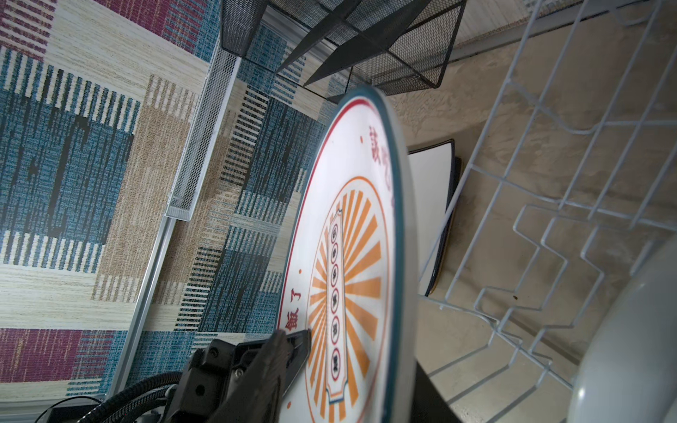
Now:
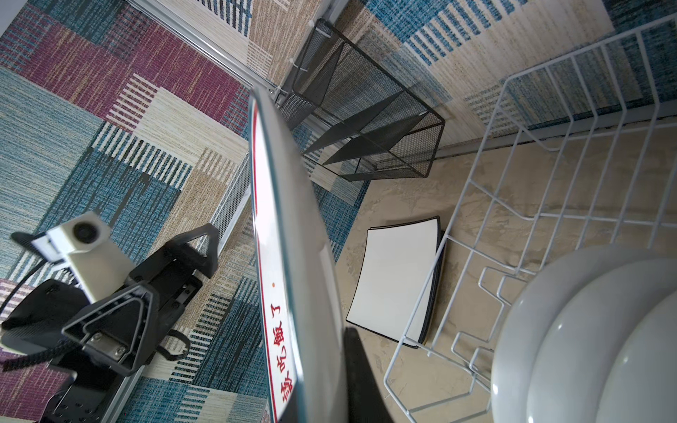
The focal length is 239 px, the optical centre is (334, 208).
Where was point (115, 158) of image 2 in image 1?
[32, 97]
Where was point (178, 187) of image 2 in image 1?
[128, 131]
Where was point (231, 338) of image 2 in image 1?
[229, 287]
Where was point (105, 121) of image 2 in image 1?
[1, 46]
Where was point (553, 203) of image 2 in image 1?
[621, 106]
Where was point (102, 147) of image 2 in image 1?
[8, 83]
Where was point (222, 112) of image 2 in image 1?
[161, 21]
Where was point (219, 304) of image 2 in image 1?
[210, 256]
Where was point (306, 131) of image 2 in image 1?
[279, 41]
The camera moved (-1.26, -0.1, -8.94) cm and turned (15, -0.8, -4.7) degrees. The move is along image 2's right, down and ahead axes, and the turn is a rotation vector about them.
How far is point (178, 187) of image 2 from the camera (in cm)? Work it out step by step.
In image 1: (128, 131)
Lens distortion: small
With the camera's turn undone = (128, 131) rotated by (-15, 0.8, 4.7) degrees = (149, 181)
Disparity in x = 149 - 178 = -29 px
Pixels from centre = 149 - 334 = -185 px
Depth = (focal length * move right - pixels from centre * move ahead) / disparity = (239 * (-1.26) - (-185) * (-8.94)) / (-29) = (-301.14 - 1653.9) / (-29) = -1955.04 / (-29) = 67.4 cm
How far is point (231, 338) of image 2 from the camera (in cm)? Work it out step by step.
In image 1: (229, 287)
Lens distortion: small, but non-square pixels can throw off triangulation
Estimated depth ≈ 73.5 cm
